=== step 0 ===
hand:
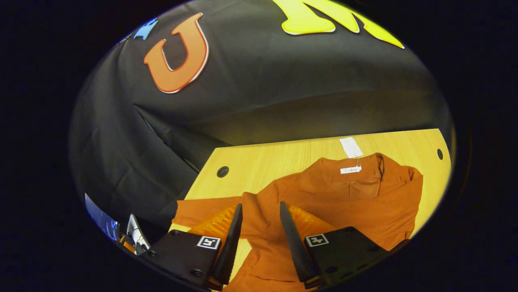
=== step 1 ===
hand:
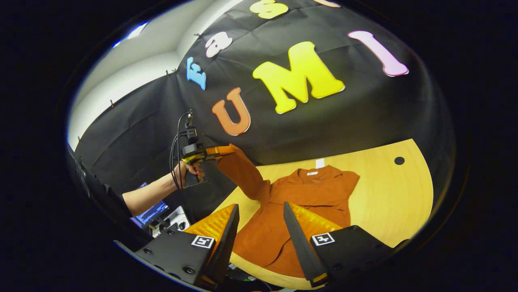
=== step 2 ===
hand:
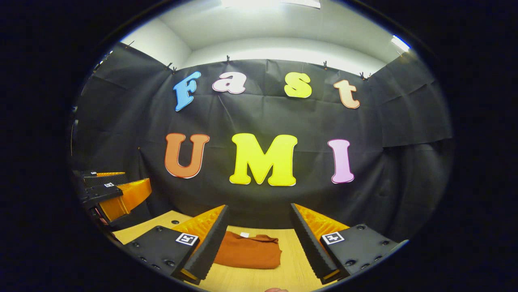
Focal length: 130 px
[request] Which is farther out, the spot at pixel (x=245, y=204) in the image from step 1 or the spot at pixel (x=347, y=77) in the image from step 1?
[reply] the spot at pixel (x=245, y=204) in the image from step 1
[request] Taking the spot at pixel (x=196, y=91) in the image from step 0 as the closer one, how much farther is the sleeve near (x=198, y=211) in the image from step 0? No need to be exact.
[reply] roughly 0.05 metres
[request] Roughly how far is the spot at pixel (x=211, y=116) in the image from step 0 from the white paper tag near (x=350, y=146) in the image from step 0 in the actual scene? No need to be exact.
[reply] roughly 0.44 metres
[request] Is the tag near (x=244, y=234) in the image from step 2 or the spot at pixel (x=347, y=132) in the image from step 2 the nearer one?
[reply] the tag near (x=244, y=234) in the image from step 2
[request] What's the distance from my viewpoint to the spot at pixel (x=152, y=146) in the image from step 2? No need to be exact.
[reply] roughly 0.61 metres
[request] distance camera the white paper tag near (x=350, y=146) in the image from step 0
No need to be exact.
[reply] roughly 0.32 metres
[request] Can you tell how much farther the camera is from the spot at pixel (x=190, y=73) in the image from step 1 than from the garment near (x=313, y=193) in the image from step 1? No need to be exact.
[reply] roughly 0.29 metres
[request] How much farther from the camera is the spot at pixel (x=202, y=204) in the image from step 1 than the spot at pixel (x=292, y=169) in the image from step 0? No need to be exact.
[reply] 0.86 metres
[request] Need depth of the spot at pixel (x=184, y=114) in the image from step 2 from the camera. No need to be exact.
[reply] roughly 0.67 metres
